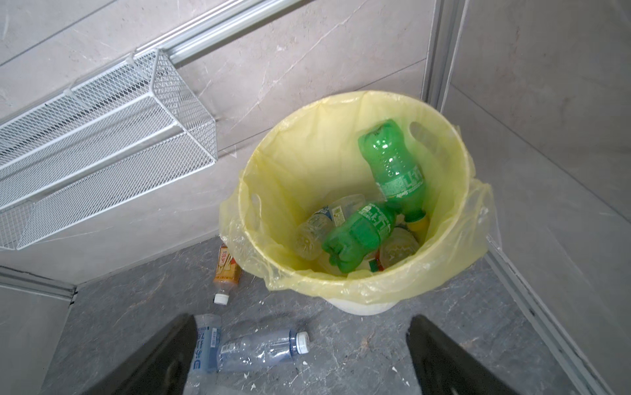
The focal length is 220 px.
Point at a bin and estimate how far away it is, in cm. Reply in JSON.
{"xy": [307, 166], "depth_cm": 41.1}
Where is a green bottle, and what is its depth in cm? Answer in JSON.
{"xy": [356, 239], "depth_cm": 33.1}
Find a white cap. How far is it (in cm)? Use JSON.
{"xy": [301, 336], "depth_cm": 41.3}
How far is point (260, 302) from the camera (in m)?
0.51
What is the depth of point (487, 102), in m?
0.38
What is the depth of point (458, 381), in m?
0.06
